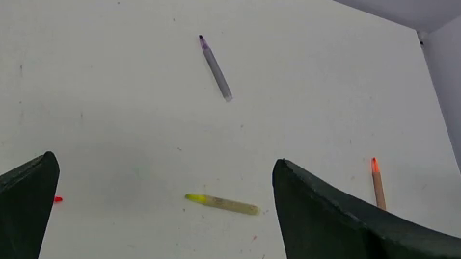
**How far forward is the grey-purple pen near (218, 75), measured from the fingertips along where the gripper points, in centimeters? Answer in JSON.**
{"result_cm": 31.4}

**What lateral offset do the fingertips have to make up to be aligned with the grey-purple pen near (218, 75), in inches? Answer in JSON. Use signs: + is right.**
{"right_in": 2.2}

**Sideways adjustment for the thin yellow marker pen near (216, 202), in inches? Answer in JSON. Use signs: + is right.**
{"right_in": 2.0}

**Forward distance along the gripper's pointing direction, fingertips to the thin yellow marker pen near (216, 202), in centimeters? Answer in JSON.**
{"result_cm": 14.1}

